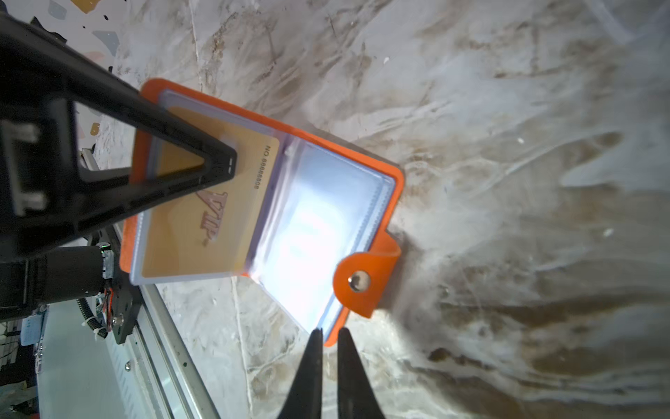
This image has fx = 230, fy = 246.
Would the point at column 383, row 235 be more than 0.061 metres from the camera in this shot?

Yes

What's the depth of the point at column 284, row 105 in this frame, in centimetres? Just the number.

17.0

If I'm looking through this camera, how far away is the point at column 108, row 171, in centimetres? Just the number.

11.0

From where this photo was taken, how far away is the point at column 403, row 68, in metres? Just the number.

0.123

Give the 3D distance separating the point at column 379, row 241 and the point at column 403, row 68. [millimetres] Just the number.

85

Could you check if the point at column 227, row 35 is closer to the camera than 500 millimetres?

Yes

